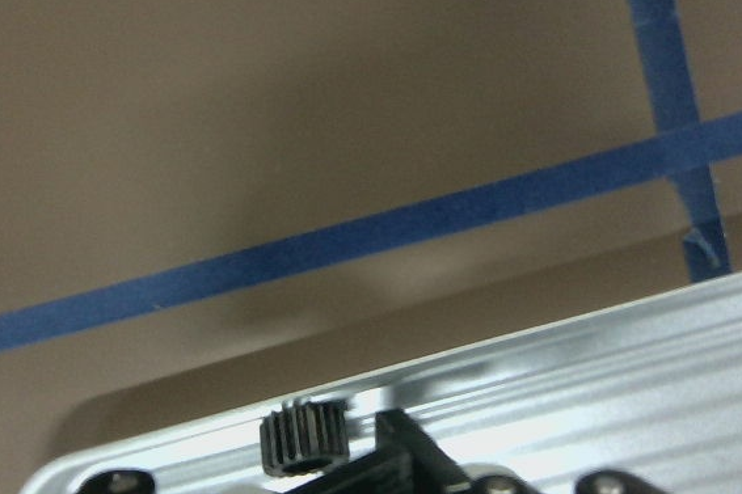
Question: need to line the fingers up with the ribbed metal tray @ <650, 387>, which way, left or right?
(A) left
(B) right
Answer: (B)

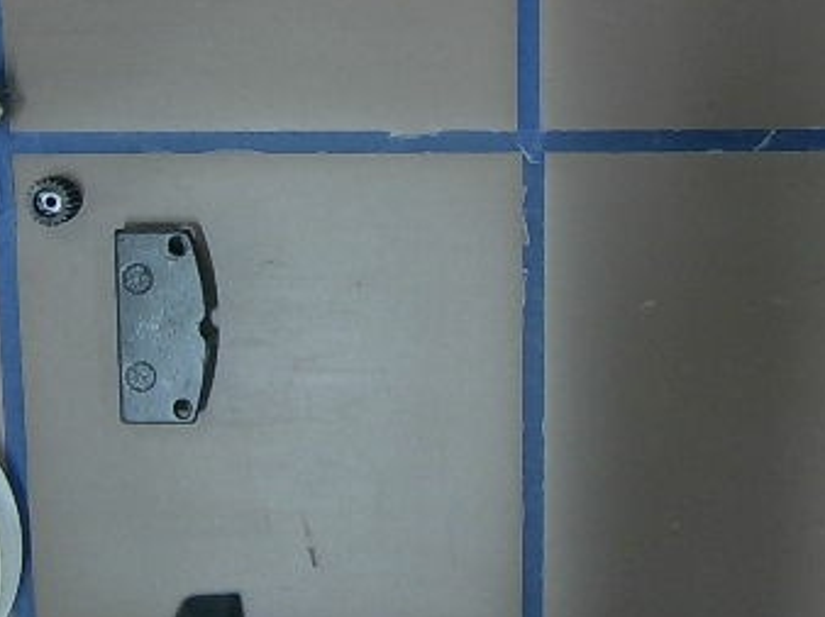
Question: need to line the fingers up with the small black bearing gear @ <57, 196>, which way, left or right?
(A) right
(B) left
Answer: (B)

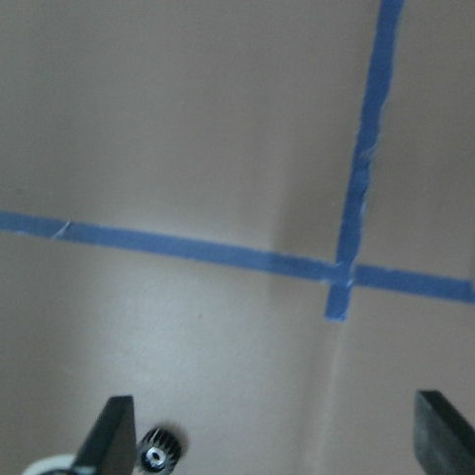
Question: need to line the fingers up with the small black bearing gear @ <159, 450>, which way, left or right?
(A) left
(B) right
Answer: (A)

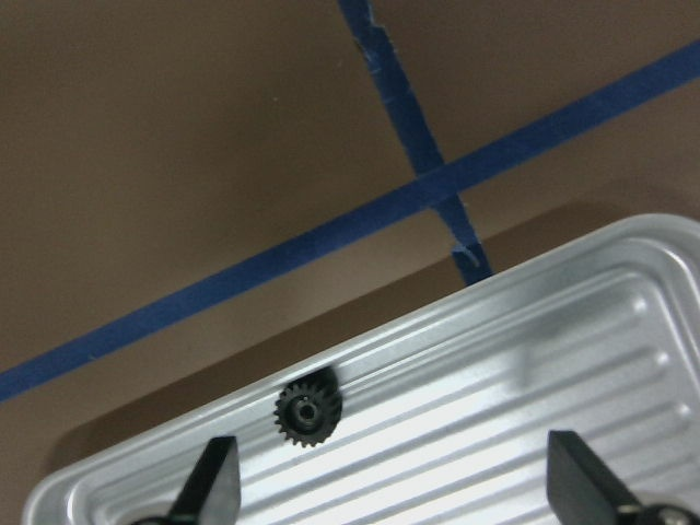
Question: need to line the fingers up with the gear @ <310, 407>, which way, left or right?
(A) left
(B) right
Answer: (A)

